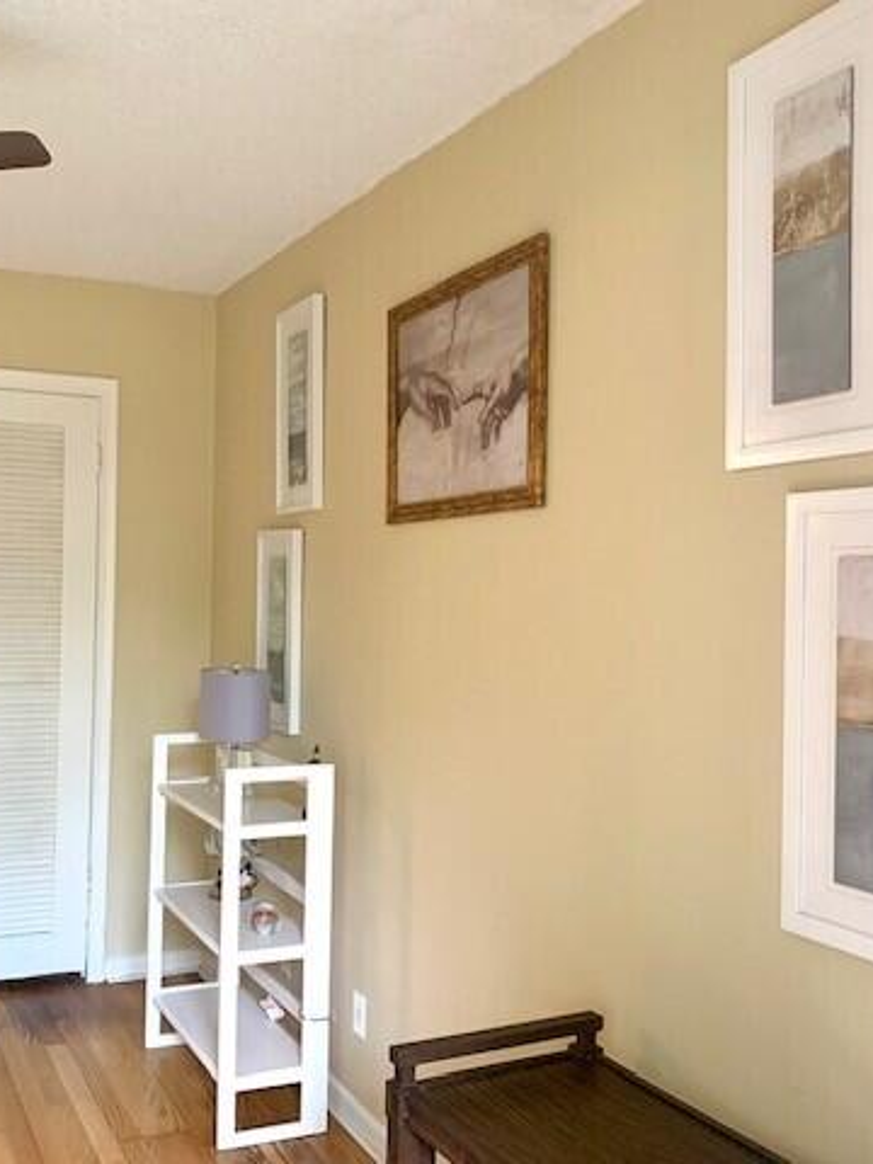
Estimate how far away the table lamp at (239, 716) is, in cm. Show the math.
Edges: (234, 665), (234, 766)
True span ~ 28.2 cm
Span in pixels = 766 - 665 = 101 px
Focal length ~ 1130 px
Depth = focal length * true span / span in pixels = 1130 * 28.2 / 101 = 315.5 cm
